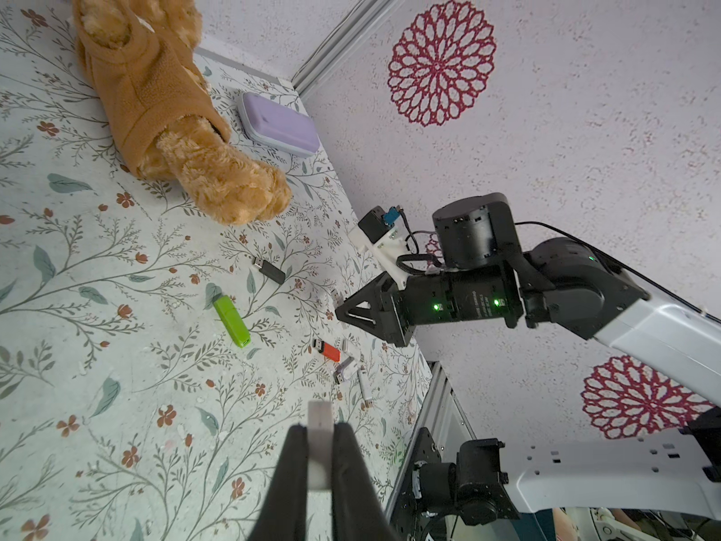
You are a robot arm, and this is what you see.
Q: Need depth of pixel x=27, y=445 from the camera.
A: About 7.0 in
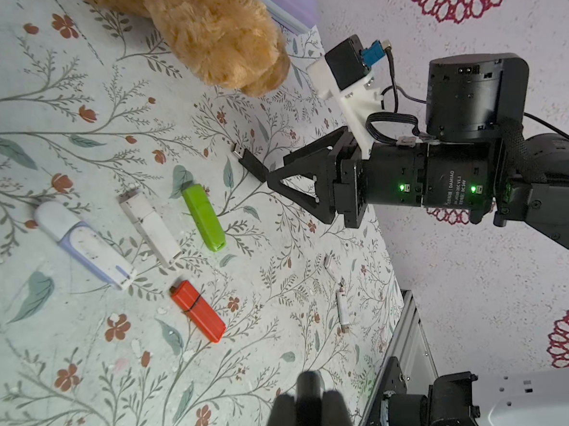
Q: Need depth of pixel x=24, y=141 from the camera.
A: About 8.7 in
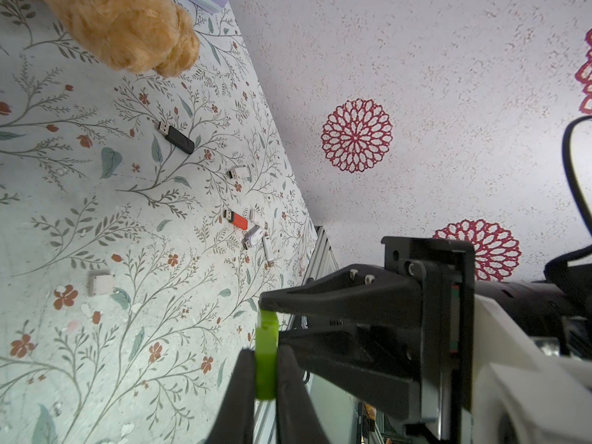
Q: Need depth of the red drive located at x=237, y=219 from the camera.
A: About 15.7 in
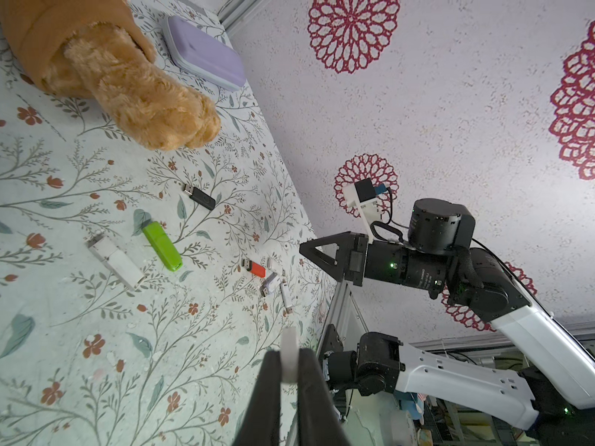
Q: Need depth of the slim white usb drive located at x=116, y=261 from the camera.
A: About 9.9 in
